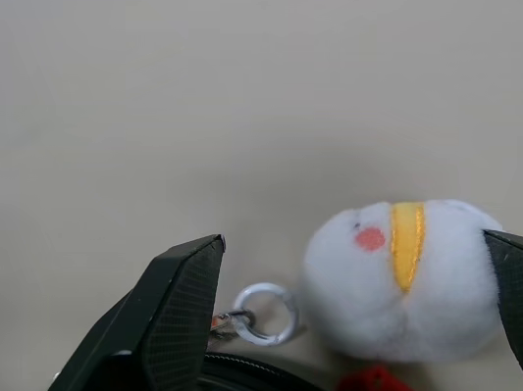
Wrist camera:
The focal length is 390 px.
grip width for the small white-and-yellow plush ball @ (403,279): 4.7cm
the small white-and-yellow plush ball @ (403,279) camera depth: 9.4cm
